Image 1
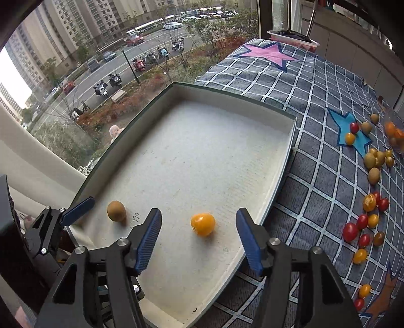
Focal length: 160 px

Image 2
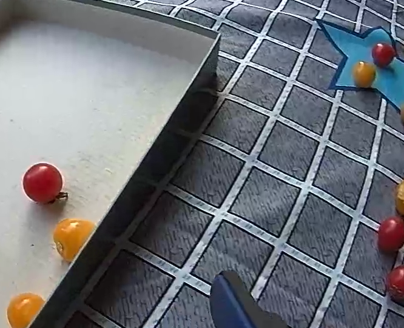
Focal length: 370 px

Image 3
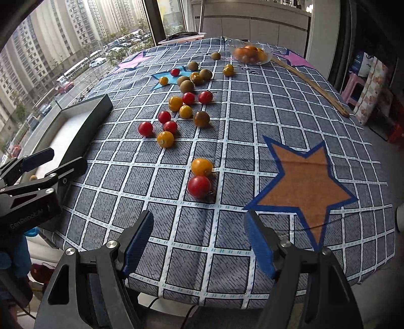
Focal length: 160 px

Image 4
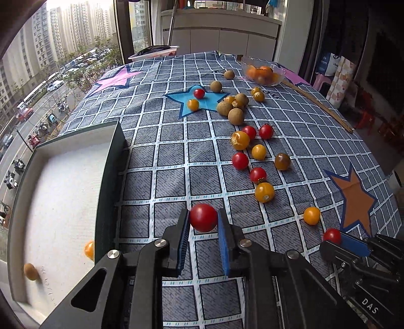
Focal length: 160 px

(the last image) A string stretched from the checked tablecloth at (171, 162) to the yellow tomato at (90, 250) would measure 139 millimeters.
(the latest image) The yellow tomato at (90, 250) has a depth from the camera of 103 millimeters.
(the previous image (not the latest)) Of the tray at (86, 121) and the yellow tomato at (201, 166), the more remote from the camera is the tray.
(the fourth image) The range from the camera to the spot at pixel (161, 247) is 73 millimeters.
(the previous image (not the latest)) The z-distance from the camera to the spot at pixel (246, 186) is 158 millimeters.
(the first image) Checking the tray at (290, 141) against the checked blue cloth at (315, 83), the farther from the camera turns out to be the checked blue cloth.
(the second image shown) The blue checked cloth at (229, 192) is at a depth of 224 millimeters.
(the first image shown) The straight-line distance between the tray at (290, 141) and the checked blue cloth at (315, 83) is 249 millimeters.
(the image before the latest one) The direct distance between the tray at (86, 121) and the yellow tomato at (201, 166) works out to 230 millimeters.
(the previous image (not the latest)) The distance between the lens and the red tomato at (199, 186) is 144 millimeters.
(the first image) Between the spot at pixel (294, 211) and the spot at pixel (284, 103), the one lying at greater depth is the spot at pixel (284, 103).
